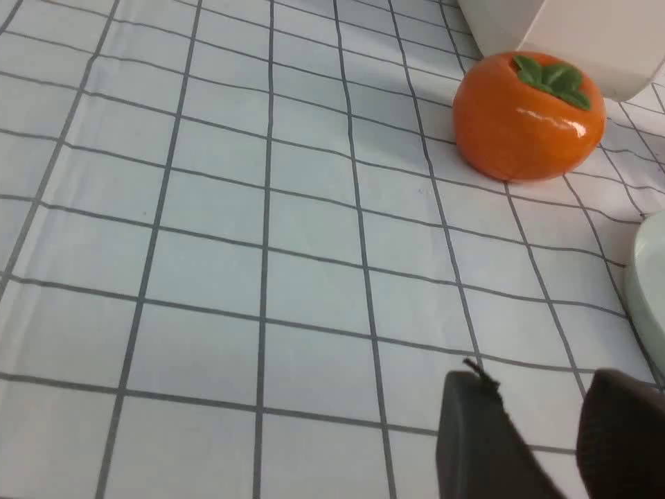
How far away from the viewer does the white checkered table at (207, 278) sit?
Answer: about 23.6 cm
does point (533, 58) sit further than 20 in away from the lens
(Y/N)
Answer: N
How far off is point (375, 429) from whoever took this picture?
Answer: about 21.5 cm
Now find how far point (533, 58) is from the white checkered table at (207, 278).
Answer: about 21.7 cm
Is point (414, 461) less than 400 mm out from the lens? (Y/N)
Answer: Y
